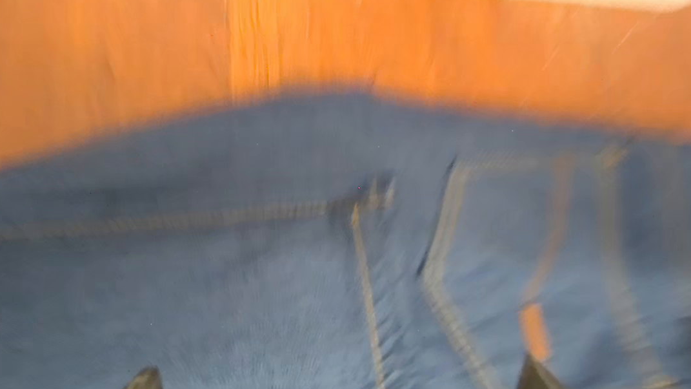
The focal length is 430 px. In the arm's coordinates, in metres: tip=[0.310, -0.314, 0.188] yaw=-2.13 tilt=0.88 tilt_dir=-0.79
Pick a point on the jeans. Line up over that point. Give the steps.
Jeans: pixel (308, 252)
Where the gripper would land: (257, 349)
Offset right in the image ~ 0.027 m
Offset up in the image ~ 0.050 m
Image right, in the arm's axes = (cos(yaw), sin(yaw)) = (cos(-2.13), sin(-2.13)) = (-0.531, -0.848)
Image up, in the arm's axes = (-sin(yaw), cos(yaw)) = (0.848, -0.531)
Move = offset right * image right + offset up * image up = 0.027 * (-0.531, -0.848) + 0.050 * (0.848, -0.531) = (0.028, -0.049) m
New position = tip + move = (0.310, -0.314) + (0.028, -0.049) = (0.338, -0.363) m
Distance to move = sqrt(0.028**2 + (-0.049)**2) = 0.056 m
Lined up to begin with (within 0.02 m)? 0.056 >= 0.02, so no
